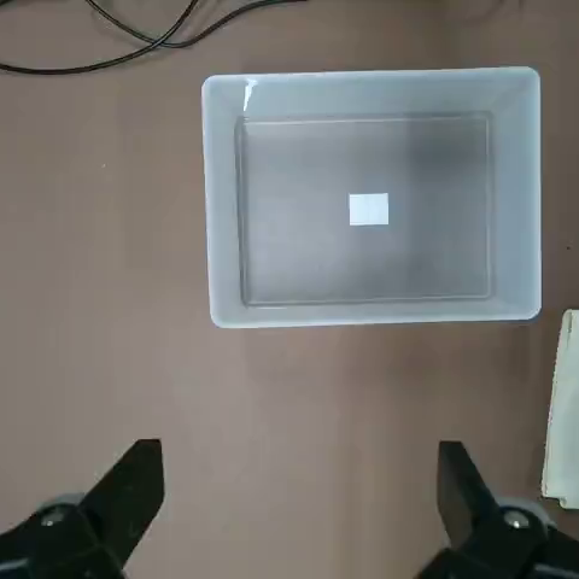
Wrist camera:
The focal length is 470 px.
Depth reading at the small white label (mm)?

551 millimeters

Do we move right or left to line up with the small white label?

right

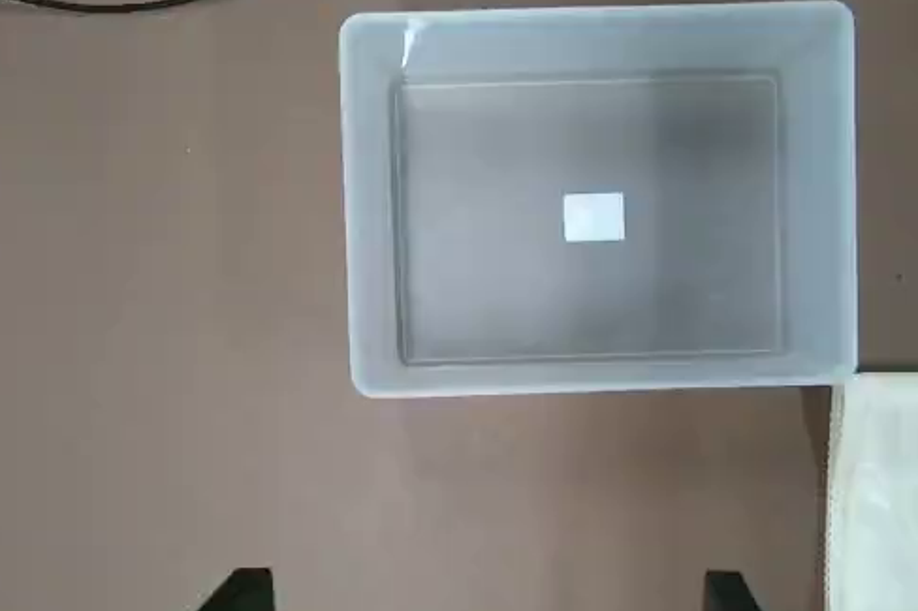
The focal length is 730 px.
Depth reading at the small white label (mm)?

562 millimeters

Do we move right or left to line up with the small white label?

right

